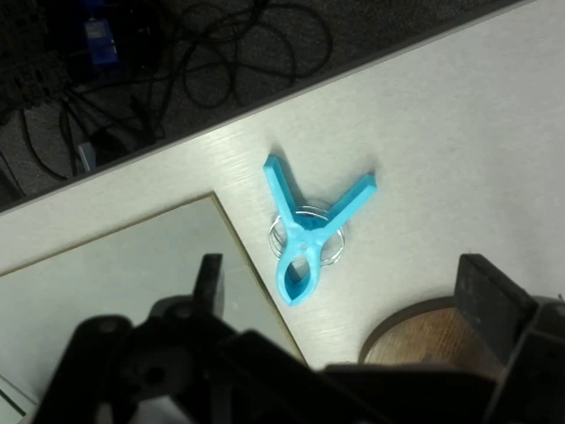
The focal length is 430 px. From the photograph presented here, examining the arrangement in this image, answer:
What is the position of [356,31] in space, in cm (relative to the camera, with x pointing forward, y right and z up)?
(96.0, 16.0, 39.6)

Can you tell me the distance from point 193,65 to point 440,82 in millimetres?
847

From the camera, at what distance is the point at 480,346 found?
1.179ft

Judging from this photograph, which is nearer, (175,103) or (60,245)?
(60,245)

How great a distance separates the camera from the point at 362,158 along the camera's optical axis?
316 millimetres

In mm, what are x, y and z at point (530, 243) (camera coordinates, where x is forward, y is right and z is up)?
(333, 183, -23)

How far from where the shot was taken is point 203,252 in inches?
14.22

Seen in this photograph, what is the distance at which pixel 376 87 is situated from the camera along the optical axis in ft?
0.96

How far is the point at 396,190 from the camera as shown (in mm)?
325

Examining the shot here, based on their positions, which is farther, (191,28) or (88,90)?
(88,90)

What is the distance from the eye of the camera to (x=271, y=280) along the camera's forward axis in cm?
37.1

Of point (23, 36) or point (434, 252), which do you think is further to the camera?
point (23, 36)

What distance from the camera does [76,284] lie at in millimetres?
392

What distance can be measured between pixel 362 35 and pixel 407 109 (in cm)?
74.1

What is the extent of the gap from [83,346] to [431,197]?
10.96 inches

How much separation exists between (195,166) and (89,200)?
100 millimetres

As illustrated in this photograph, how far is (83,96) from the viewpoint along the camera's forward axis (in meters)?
1.09
